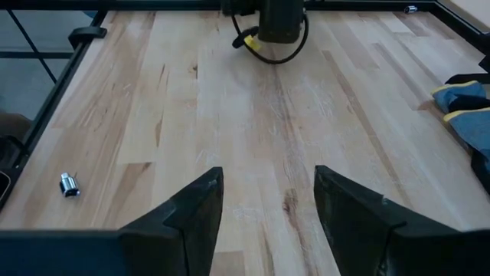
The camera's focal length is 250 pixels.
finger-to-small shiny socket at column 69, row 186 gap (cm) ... 23.6
